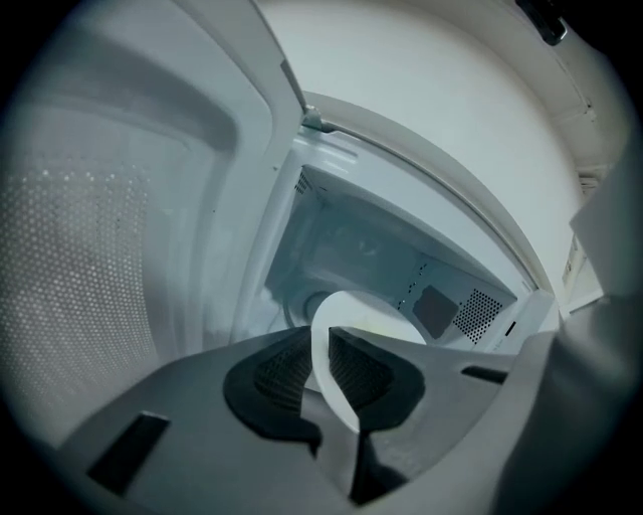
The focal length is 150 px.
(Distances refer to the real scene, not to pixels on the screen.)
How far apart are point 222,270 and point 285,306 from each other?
6.28 inches

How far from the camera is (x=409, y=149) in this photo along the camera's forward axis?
82 millimetres

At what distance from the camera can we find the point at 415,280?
1.112 feet

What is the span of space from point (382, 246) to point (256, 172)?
1.147ft

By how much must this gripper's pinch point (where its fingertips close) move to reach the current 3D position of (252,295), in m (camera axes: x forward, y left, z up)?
(0.015, 0.068, 0.019)

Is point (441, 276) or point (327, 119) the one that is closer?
point (327, 119)

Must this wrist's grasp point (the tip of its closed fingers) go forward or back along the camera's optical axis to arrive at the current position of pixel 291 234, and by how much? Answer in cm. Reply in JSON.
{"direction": "forward", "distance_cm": 17.7}

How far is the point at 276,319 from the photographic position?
0.188 meters

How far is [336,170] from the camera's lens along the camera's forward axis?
94 mm

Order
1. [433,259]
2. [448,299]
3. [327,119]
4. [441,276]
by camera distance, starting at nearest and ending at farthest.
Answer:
[327,119]
[448,299]
[441,276]
[433,259]

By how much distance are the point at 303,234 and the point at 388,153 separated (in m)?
0.266

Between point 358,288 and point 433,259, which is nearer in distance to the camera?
point 433,259

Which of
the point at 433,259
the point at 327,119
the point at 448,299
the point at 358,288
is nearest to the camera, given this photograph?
the point at 327,119

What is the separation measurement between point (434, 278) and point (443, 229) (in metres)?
0.248

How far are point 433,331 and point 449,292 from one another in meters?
0.077

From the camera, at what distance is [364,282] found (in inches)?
15.40

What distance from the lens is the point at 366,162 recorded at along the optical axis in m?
0.090

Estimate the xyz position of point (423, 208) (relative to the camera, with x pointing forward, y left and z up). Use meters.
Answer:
(0.093, -0.072, 0.033)

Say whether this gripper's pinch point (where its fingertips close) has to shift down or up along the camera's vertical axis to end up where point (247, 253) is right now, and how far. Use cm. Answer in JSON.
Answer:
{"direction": "up", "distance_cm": 5.5}

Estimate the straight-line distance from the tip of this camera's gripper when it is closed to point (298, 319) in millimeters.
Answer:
115

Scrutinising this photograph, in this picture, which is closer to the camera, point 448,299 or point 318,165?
point 318,165

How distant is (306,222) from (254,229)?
23.3cm

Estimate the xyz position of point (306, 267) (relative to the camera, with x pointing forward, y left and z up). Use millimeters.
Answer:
(386, 36, -29)

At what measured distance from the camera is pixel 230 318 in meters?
0.111

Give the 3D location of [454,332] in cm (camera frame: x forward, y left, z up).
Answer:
(17.7, -20.9, -12.0)

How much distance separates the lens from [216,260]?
0.241 feet

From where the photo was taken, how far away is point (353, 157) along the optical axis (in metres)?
0.090
